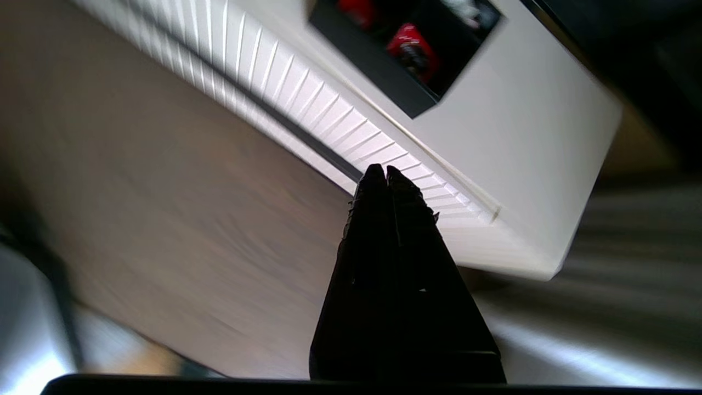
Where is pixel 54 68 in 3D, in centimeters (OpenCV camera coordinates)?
(-59.3, -26.0, 68.1)

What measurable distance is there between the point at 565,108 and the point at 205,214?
691 mm

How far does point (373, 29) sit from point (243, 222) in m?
0.526

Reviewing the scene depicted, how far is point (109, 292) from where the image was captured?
0.669 m

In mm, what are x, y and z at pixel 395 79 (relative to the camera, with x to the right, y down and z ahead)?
(48, -135, 390)

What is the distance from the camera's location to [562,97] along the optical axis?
1.688 ft

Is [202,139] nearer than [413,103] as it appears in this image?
No

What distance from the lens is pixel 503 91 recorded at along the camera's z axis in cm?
48.3

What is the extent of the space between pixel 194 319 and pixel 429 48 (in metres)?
0.668

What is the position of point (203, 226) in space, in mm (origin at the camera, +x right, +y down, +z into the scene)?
(-316, 58, 738)

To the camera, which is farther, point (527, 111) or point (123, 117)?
point (123, 117)

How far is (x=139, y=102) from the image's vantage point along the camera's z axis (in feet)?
2.379

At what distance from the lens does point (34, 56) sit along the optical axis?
67.3 cm

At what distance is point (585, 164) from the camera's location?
513 mm

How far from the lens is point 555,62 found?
518 mm

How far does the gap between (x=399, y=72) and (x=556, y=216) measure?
0.307 meters

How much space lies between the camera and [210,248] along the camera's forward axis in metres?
0.737

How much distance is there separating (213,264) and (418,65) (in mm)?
585

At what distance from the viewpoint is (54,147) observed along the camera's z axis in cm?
66.7

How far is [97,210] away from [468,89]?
0.713 m

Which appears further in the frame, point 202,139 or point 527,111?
point 202,139
